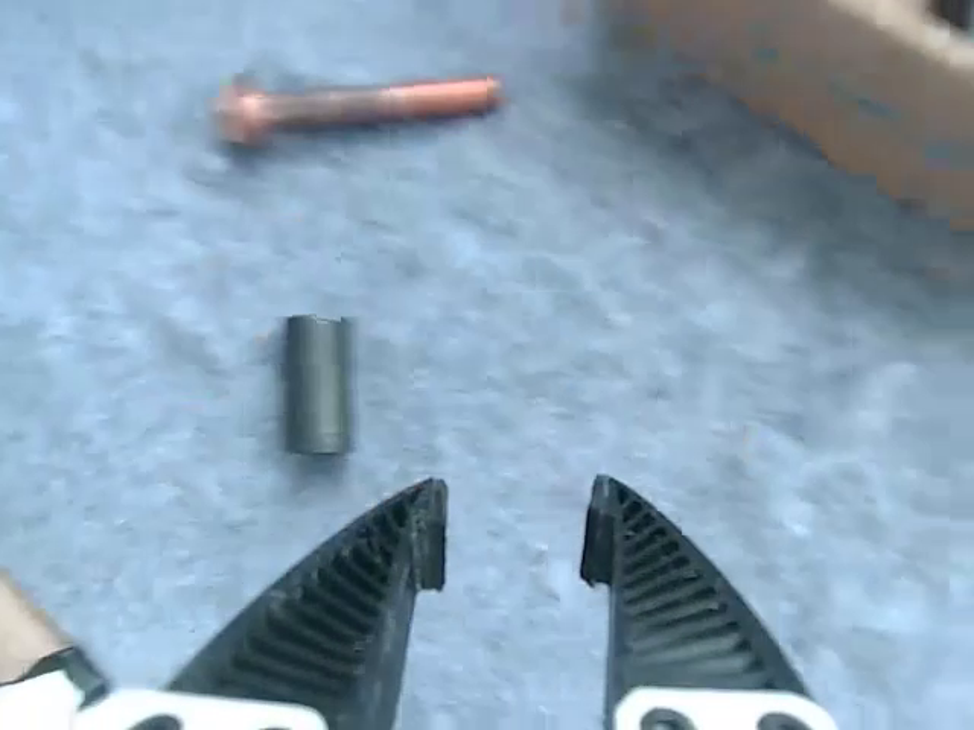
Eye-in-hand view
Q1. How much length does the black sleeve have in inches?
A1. Somewhere around 1.3 inches.

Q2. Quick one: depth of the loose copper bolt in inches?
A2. About 7.1 inches.

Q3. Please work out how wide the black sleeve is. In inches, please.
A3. Roughly 0.7 inches.

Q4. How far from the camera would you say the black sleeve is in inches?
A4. Approximately 6.6 inches.

